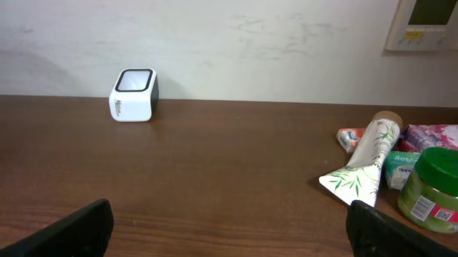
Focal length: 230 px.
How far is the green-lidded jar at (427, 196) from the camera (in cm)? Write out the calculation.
Physical span ≈ 9.6 cm
Edge pixels: (427, 148), (427, 228)
Span in the image = 228 − 148 = 80 px
Distance from the camera = focal length × physical span / span in the image = 230 × 9.6 / 80 = 27.6 cm
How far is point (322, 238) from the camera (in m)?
0.275
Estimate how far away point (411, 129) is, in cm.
39.7
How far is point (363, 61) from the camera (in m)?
0.569
